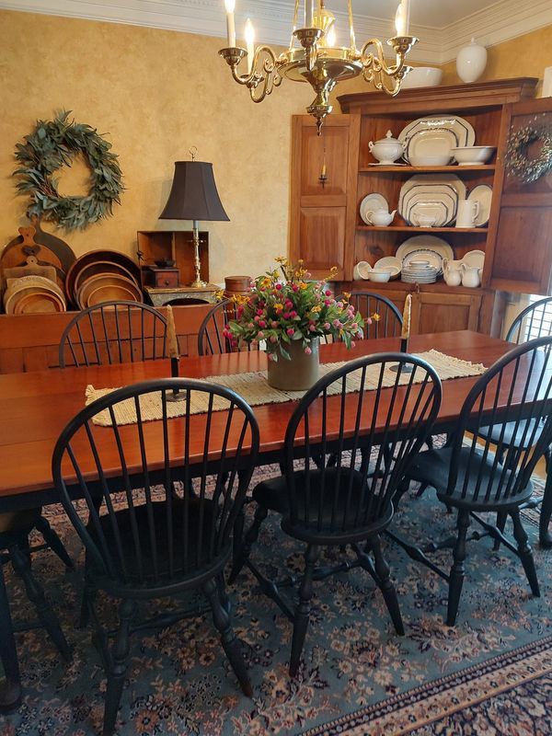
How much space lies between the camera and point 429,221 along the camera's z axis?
158 inches

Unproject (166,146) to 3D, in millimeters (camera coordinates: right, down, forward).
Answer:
(-745, -1513, 3506)

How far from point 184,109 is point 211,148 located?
0.98 ft

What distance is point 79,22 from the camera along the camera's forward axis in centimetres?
315

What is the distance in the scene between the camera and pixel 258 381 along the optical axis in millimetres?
1957

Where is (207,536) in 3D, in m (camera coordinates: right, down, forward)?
(-0.20, 0.50, 1.53)

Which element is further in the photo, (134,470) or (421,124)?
(421,124)

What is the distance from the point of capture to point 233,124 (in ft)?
12.0

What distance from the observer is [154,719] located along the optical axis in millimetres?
1437

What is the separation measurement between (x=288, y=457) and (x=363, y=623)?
2.53 feet

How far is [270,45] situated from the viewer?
3.60m

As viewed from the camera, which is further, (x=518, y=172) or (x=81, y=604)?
(x=518, y=172)

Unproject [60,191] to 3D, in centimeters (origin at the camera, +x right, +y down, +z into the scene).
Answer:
(-139, -114, 331)

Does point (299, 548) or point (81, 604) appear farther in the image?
point (299, 548)

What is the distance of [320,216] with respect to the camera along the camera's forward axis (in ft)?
12.8

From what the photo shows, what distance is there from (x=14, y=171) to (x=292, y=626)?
304 cm

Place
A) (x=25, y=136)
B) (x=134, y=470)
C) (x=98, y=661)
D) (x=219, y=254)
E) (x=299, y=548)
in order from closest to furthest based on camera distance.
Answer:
1. (x=134, y=470)
2. (x=98, y=661)
3. (x=299, y=548)
4. (x=25, y=136)
5. (x=219, y=254)

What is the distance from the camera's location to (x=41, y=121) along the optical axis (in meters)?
3.18

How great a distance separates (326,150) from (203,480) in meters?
3.13

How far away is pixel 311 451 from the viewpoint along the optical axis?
163 centimetres

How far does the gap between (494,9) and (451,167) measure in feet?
3.43

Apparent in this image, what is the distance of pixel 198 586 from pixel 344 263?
303cm

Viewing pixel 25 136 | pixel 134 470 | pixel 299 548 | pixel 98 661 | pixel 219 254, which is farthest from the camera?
pixel 219 254
